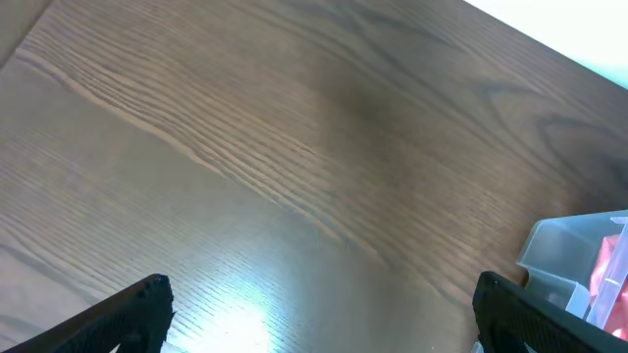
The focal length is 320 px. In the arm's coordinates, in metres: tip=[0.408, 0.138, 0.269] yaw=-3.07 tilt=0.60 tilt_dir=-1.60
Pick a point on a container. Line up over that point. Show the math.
Container: pixel (563, 249)
Spot straight below the gripper: (298, 239)
Offset right in the picture ≈ 0.312 m
Offset up in the picture ≈ -0.010 m
Picture right, in the arm's axes = (cos(yaw), sin(yaw)) = (cos(-3.07), sin(-3.07)) = (-0.997, -0.072)
Picture up, in the arm's axes = (-sin(yaw), cos(yaw)) = (0.072, -0.997)
Move = offset right · picture right + offset up · picture up = 0.312 · (-0.997, -0.072) + (-0.010) · (0.072, -0.997) = (-0.312, -0.012) m
New position = tip + move = (0.408, 0.138) + (-0.312, -0.012) = (0.096, 0.126) m
Distance to move = √((-0.312)² + (-0.012)²) = 0.312 m
Lined up before the move (within 0.02 m)? 0.312 ≥ 0.02, so no
